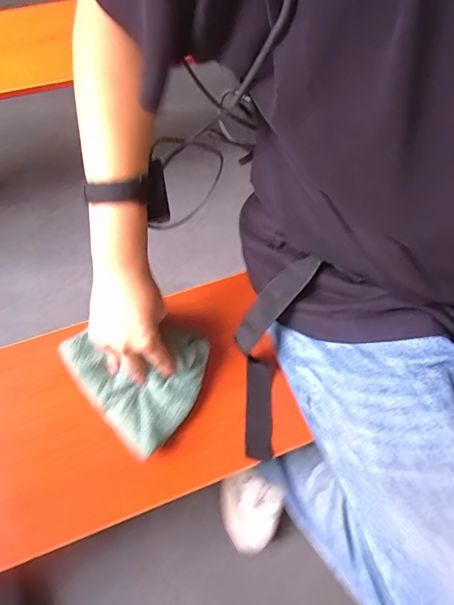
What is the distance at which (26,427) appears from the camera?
0.50 m

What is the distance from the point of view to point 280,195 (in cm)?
39.4

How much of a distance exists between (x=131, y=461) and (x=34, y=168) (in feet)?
2.92

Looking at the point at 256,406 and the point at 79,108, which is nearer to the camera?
the point at 79,108

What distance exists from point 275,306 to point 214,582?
2.102 ft

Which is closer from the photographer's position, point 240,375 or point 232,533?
point 240,375

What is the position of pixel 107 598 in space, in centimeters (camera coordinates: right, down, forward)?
(-21.2, 51.5, 76.1)

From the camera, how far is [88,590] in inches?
29.63

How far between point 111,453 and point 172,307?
200 mm

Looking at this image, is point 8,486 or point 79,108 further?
point 8,486

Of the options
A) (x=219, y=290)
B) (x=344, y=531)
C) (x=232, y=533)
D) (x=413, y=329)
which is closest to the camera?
(x=413, y=329)

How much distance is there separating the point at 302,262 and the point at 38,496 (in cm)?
38.9

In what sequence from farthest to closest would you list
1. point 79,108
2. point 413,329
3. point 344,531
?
point 344,531
point 413,329
point 79,108

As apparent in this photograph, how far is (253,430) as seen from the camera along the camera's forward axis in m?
0.54

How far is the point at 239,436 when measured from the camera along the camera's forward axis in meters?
0.53

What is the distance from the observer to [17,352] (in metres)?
0.53

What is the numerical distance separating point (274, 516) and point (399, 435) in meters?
0.47

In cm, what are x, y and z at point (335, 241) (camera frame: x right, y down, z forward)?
(9.3, -5.5, 38.4)

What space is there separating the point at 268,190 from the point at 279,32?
19.0cm

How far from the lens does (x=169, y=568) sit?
81.0cm

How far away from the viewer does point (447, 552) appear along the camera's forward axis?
0.42 metres

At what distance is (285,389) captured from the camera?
561mm

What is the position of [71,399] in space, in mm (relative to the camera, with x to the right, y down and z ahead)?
(-194, 120, 517)
